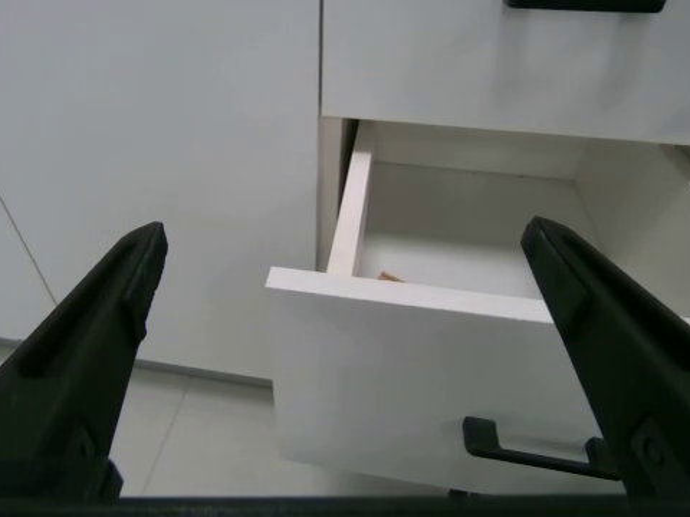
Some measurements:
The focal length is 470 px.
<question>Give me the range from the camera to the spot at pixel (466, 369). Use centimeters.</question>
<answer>around 29.3 cm</answer>
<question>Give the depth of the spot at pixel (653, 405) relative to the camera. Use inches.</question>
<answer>around 3.3 in</answer>
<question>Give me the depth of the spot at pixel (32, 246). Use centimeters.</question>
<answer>around 55.2 cm</answer>
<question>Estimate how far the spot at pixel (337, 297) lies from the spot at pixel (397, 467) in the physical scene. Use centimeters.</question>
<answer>around 19.2 cm</answer>
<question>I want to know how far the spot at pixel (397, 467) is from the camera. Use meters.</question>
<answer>around 0.378 m</answer>
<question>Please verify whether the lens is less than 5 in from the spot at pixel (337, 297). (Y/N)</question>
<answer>N</answer>
